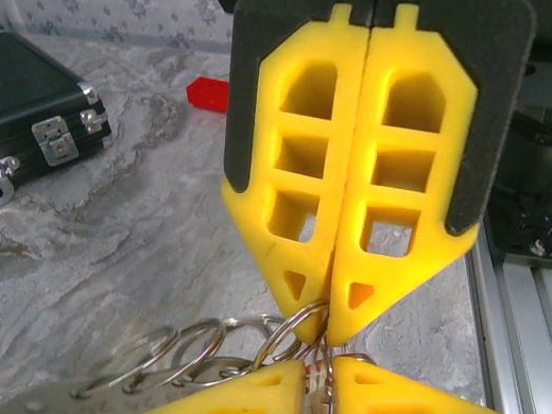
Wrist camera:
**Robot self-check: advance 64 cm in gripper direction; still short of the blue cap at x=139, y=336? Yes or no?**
I can't tell, because I don't see any blue cap.

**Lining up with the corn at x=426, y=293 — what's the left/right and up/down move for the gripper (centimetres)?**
This photo doesn't show any corn.

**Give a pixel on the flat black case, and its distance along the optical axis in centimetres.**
x=17, y=97, 35 cm

